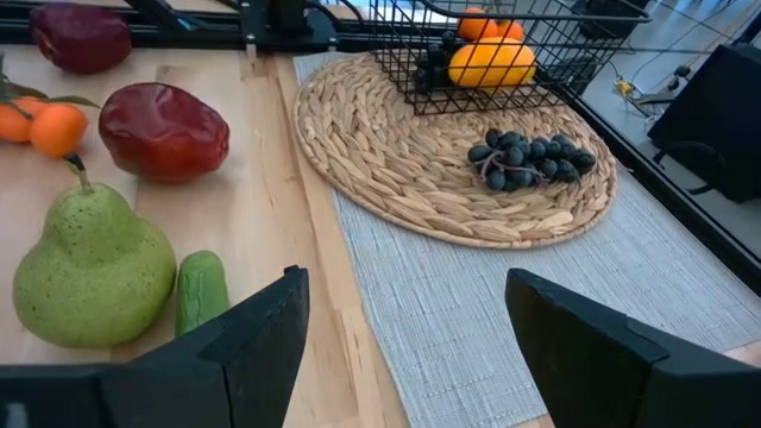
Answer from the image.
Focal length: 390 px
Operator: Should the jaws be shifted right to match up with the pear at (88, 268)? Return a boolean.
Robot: False
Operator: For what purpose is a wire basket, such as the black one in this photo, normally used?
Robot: It is normally used for holding and storing items such as fruit.
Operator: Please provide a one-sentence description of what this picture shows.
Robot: A black gripper is positioned over a wooden table holding a green pear, dark red fruits, small orange fruits and a small green item, beside a grey cloth with a round woven mat, a bunch of dark grapes and a black wire basket of fruit.
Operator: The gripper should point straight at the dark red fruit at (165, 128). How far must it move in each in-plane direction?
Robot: Left 16.7 centimetres, up 1.7 centimetres.
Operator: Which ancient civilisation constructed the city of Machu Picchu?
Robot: The Inca civilisation
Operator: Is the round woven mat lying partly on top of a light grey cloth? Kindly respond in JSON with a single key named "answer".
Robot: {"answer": "yes"}
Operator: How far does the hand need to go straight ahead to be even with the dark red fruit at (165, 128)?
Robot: 19.0 centimetres.
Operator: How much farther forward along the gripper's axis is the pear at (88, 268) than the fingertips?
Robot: 7.8 centimetres.
